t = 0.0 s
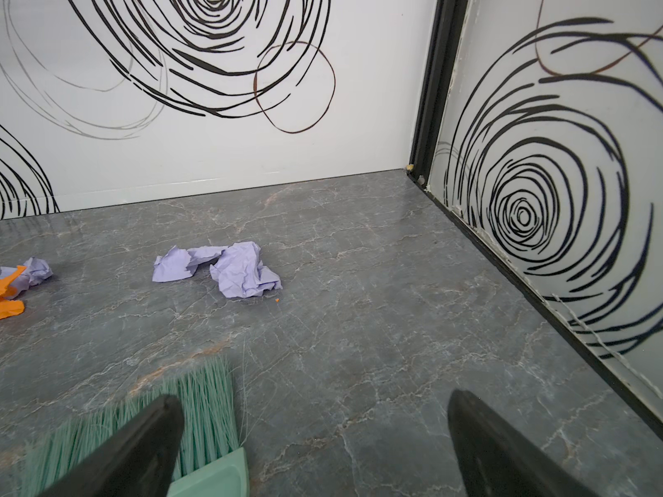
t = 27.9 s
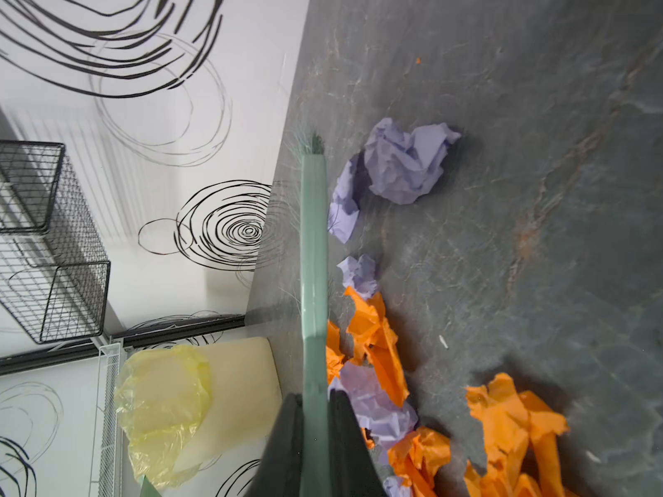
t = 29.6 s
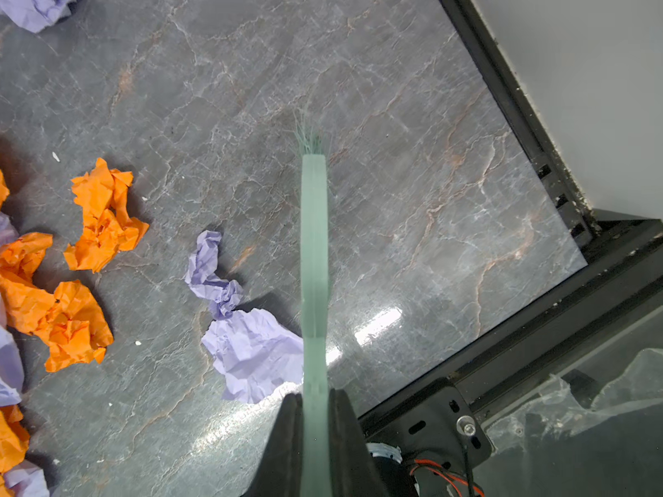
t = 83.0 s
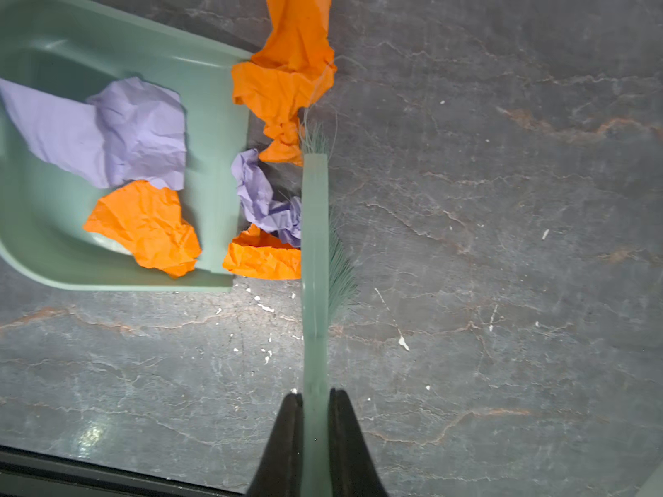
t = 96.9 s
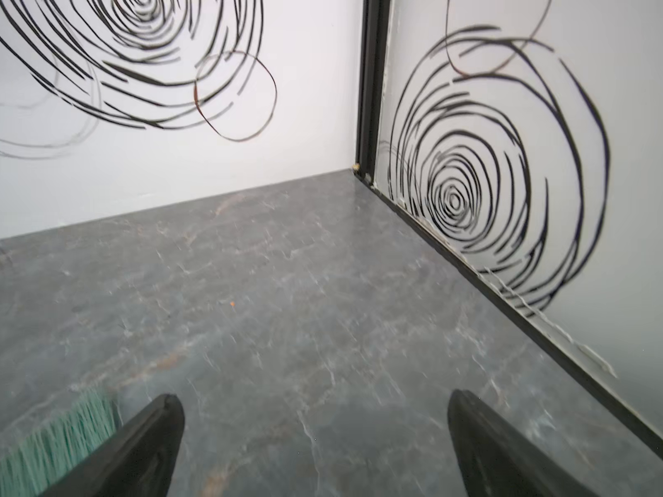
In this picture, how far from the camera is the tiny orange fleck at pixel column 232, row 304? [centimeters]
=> Roughly 26.5 centimetres.
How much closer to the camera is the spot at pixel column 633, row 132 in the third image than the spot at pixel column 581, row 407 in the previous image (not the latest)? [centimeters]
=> 9.6 centimetres.
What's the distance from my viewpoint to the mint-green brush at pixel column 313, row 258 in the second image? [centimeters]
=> Roughly 9.6 centimetres.
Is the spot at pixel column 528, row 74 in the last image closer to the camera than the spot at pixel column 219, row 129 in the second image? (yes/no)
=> Yes.
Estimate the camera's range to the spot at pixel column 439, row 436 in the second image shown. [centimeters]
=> Roughly 20.2 centimetres.
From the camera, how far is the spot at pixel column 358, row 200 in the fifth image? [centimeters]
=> Roughly 41.2 centimetres.
